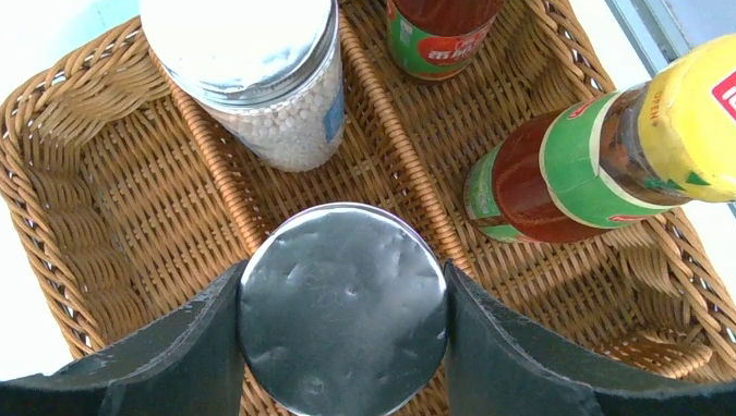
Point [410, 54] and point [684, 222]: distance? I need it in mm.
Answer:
153 millimetres
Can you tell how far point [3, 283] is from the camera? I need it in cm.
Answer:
29.0 centimetres
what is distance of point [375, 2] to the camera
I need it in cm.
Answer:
29.1 centimetres
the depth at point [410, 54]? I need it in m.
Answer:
0.239 metres
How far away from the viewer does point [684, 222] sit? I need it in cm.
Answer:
22.4 centimetres
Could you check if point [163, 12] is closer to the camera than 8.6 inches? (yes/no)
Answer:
yes
